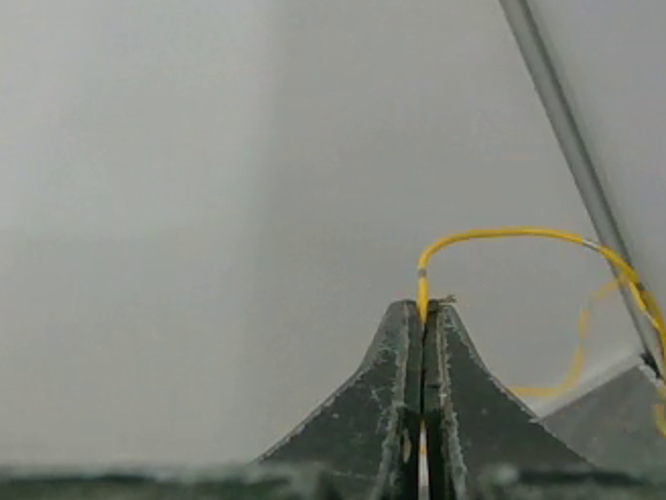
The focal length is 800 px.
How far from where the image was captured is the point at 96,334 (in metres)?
0.888

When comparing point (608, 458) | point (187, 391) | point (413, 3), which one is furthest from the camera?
point (187, 391)

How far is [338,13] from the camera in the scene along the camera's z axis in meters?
0.781

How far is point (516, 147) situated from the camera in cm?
86.3

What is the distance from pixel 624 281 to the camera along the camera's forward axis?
927 mm

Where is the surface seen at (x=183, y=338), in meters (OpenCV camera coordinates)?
(-0.161, 0.097, 0.903)

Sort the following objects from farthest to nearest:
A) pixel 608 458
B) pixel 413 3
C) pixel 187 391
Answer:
pixel 187 391 > pixel 608 458 > pixel 413 3

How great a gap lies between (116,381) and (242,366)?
5.36 inches

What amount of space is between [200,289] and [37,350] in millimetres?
181

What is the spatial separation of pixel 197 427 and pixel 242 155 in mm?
331

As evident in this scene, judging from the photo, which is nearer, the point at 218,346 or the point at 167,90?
the point at 167,90

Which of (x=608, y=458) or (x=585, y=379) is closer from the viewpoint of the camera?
(x=608, y=458)

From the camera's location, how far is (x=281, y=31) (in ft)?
2.568

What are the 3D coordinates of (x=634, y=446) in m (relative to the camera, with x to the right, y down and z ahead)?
(0.335, 0.218, 0.852)

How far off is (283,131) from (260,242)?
0.126 metres

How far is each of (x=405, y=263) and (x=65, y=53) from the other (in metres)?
0.407

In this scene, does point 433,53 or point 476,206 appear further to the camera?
point 476,206

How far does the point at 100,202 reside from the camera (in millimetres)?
831

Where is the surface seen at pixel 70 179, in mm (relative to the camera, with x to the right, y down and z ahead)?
(-257, -70, 818)

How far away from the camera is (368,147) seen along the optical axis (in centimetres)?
84.2

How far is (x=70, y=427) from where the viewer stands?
927 millimetres

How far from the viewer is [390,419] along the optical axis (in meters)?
0.092

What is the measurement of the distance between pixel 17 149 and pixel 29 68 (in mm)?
81
